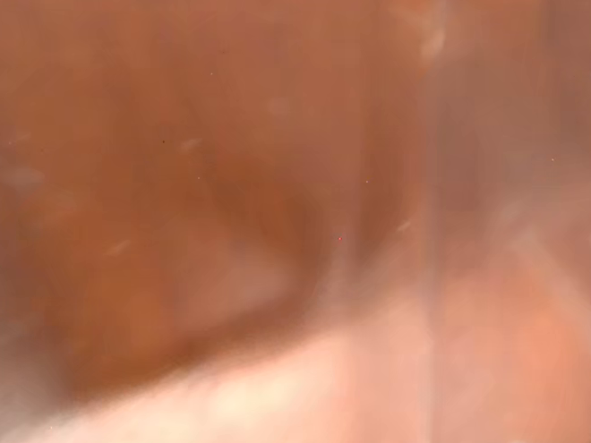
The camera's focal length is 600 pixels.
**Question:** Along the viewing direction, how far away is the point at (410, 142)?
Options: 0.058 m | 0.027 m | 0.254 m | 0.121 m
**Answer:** 0.121 m

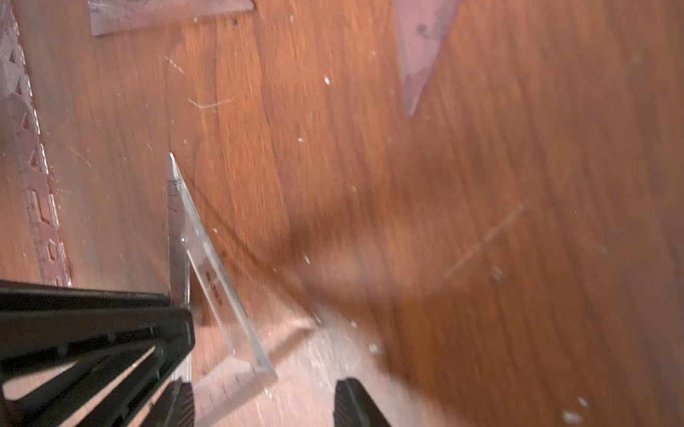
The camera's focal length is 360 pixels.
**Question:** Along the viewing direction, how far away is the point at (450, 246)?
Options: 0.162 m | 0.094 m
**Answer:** 0.094 m

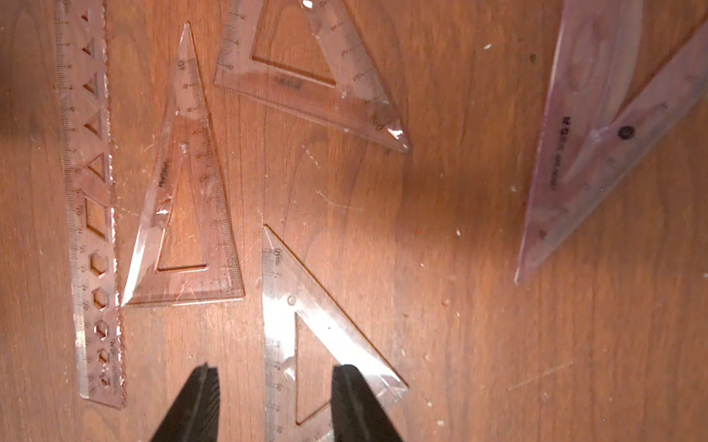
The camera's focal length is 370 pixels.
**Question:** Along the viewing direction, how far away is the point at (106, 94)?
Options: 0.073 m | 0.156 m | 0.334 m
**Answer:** 0.156 m

